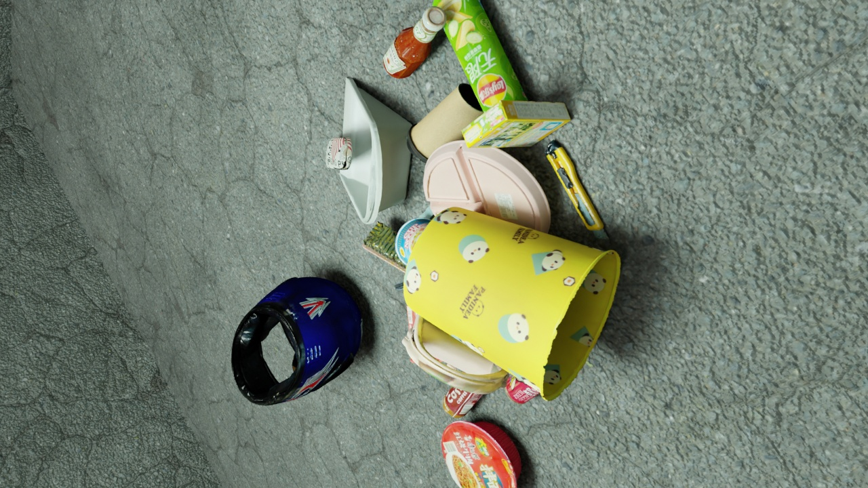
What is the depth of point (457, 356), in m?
0.941
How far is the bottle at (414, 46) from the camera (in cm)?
99.2
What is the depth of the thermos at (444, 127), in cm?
103.0
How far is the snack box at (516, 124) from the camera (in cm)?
89.5
